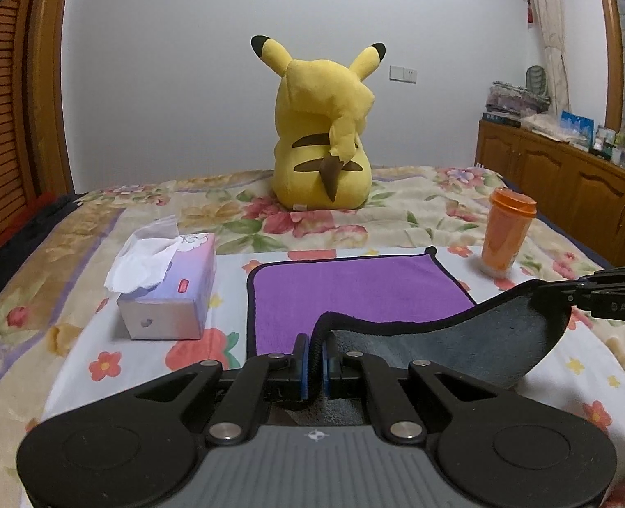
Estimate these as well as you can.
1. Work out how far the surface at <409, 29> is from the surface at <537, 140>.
0.94 meters
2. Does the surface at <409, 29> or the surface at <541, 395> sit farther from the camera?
The surface at <409, 29>
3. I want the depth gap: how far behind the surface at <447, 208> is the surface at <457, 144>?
0.99 meters
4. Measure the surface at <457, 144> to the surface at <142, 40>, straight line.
1.98 meters
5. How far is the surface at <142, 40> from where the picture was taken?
1.14 meters
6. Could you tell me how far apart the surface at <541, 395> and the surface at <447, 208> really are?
0.60 meters
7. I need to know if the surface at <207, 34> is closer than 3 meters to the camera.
Yes
